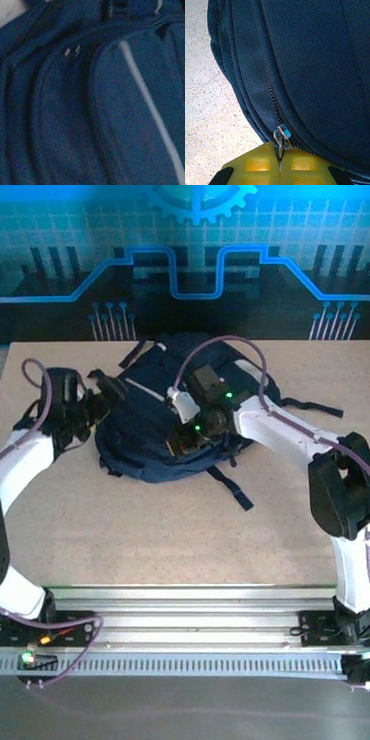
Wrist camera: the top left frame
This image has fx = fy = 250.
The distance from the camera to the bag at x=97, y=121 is 6.2 in.
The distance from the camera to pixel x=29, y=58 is 7.4 in.
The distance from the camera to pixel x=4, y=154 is 6.3 in.
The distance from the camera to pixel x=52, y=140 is 6.2 in.
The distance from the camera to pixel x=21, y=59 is 7.3 in.
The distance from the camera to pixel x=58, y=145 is 6.2 in.
